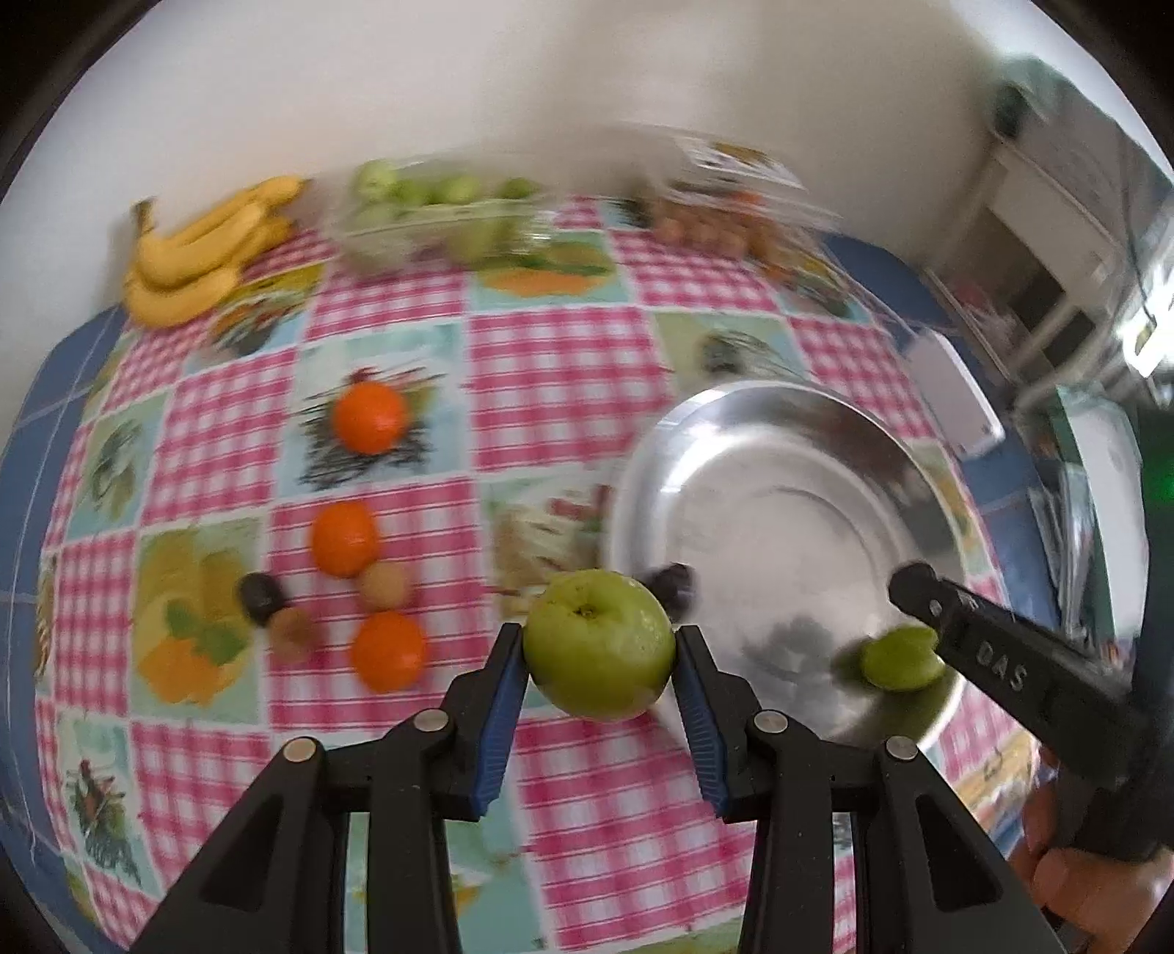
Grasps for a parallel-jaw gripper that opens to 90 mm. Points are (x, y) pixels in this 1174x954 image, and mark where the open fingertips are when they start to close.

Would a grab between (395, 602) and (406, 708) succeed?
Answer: Yes

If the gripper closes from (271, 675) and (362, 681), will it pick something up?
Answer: No

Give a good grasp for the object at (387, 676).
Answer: [[376, 715], [418, 598]]

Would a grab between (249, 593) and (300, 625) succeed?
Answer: No

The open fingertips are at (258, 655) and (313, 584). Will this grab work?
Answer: Yes

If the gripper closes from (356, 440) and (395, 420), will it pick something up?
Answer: No

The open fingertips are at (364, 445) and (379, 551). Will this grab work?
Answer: No

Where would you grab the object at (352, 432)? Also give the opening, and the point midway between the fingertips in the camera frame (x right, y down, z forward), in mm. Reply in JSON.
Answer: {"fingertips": [[328, 456], [423, 405]], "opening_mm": 61, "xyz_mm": [-120, -47, 223]}

